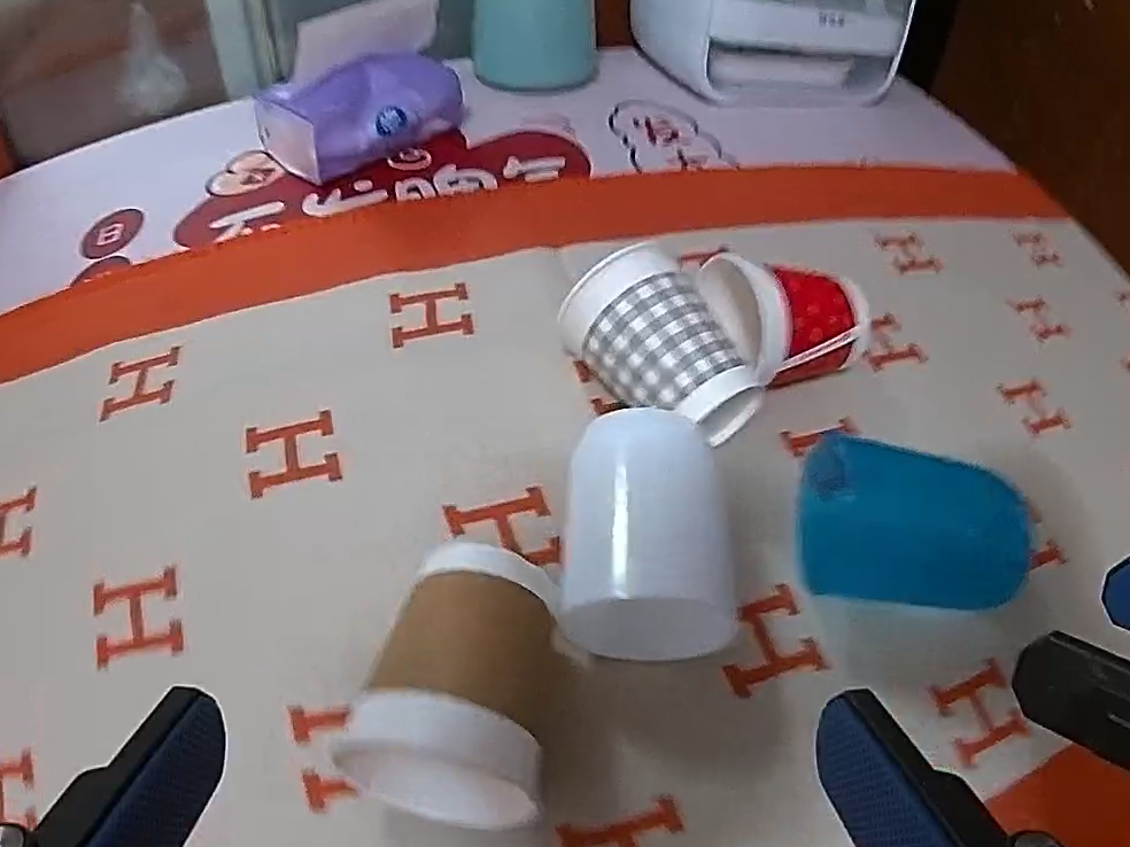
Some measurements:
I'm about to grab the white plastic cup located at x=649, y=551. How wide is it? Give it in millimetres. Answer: 64 mm or so.
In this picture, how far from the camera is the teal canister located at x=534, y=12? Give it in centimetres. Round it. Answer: Roughly 49 cm from the viewpoint.
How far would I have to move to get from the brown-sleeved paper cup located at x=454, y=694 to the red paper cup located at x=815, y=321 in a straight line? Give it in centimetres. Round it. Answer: 25 cm or so.
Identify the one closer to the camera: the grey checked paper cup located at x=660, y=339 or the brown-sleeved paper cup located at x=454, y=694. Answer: Looks like the brown-sleeved paper cup.
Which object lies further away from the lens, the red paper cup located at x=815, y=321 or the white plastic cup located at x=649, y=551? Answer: The red paper cup.
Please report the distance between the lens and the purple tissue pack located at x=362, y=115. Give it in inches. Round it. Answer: Looks like 18 in.
